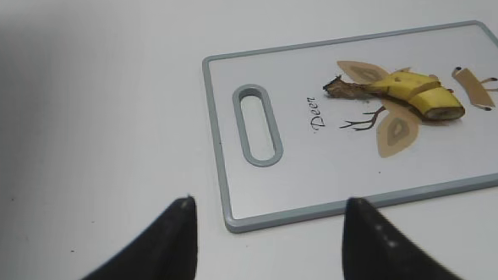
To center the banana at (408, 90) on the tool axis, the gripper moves 0.15 m right and 0.05 m down.
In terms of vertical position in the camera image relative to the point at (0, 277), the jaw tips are further up.
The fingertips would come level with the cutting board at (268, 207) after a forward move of 0.22 m.
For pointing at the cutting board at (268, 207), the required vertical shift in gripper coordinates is down.
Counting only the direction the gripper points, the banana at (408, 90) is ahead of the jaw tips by 0.31 m.
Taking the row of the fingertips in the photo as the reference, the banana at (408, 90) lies above it.
